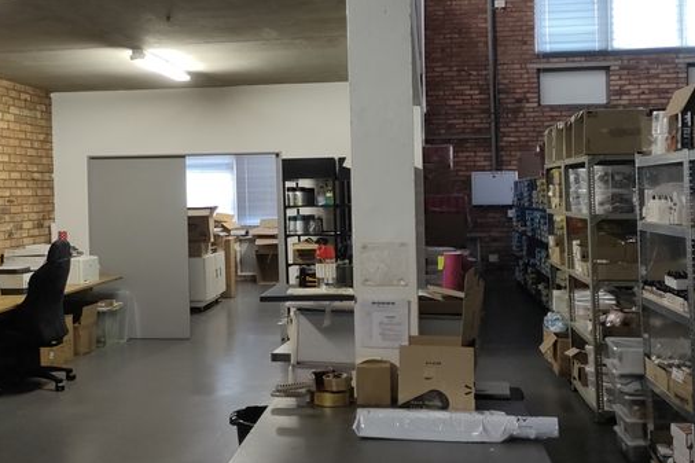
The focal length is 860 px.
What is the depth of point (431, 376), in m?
2.51
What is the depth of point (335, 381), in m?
2.61
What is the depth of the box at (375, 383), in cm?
263.8
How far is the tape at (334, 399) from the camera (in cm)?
263.4
